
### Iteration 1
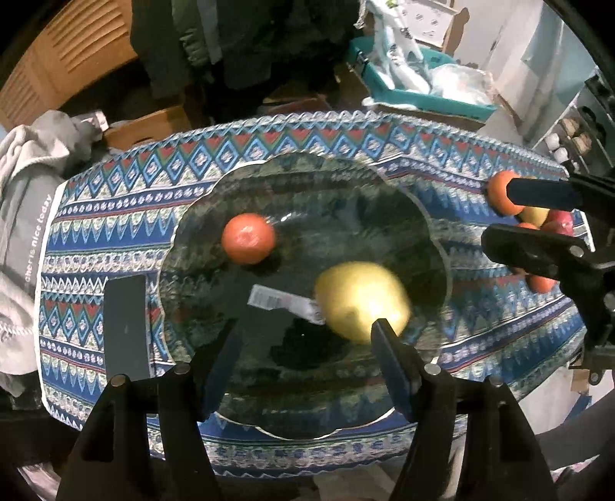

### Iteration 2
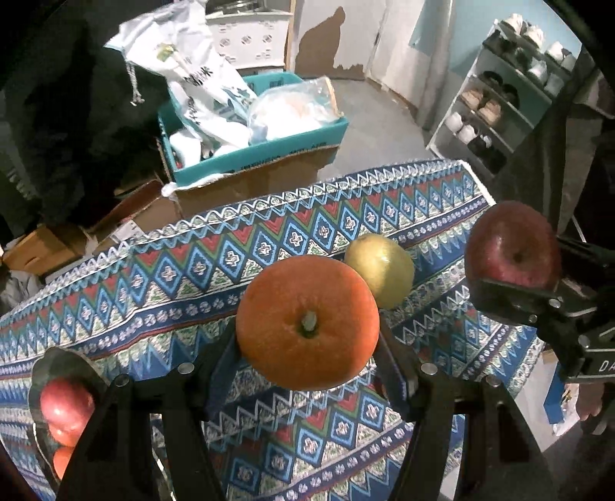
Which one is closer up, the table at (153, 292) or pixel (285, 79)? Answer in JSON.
{"answer": "table at (153, 292)"}
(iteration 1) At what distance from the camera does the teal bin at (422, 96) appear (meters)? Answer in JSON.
{"answer_m": 0.343}
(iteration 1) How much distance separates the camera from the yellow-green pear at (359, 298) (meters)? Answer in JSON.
{"answer_m": 0.158}
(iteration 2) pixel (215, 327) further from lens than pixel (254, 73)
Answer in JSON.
{"answer": false}
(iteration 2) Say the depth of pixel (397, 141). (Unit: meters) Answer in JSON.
{"answer_m": 1.042}
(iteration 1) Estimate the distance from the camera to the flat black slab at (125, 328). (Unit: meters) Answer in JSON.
{"answer_m": 0.198}
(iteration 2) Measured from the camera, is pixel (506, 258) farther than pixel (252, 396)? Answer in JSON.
{"answer": false}
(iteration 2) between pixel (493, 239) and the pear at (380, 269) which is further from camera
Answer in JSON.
{"answer": "pear at (380, 269)"}
